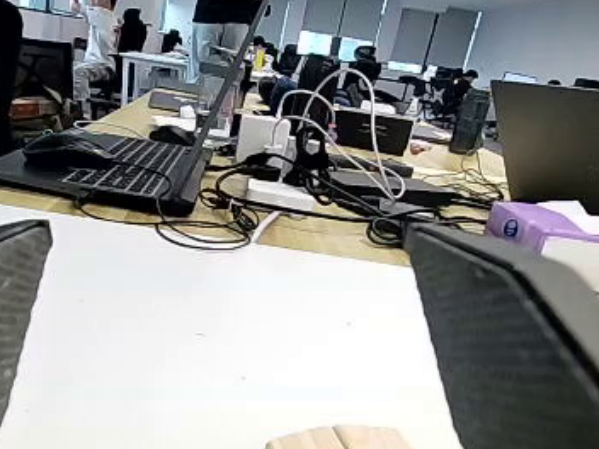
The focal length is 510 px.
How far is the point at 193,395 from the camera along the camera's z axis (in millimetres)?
305

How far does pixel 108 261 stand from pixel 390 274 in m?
0.29

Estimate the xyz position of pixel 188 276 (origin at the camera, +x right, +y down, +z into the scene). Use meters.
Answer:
(-0.103, 0.048, 0.464)

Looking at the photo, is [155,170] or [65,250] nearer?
[65,250]

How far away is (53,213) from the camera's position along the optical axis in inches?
21.11

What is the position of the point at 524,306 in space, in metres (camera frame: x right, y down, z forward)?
(0.027, 0.010, 0.067)

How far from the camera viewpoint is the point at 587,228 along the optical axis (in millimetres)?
655

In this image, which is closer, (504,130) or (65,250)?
(65,250)

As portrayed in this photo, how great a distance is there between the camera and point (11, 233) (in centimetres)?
7.7

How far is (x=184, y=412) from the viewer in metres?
0.29

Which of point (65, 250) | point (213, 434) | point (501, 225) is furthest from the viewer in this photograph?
point (501, 225)

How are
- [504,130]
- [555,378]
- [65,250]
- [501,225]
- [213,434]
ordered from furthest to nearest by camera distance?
[504,130]
[501,225]
[65,250]
[213,434]
[555,378]

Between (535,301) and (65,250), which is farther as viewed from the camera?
(65,250)

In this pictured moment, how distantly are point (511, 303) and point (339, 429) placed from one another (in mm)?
227

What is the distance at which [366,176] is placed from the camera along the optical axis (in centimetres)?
93.6

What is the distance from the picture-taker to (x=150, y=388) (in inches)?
11.86

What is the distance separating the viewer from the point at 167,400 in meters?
0.29

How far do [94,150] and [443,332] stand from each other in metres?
0.69

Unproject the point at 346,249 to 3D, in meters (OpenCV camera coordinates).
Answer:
(0.055, 0.030, 0.636)

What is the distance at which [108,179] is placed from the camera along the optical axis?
0.64 m

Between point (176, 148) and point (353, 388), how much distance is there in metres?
0.66

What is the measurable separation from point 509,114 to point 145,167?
0.65 meters

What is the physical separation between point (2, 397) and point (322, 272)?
1.523ft
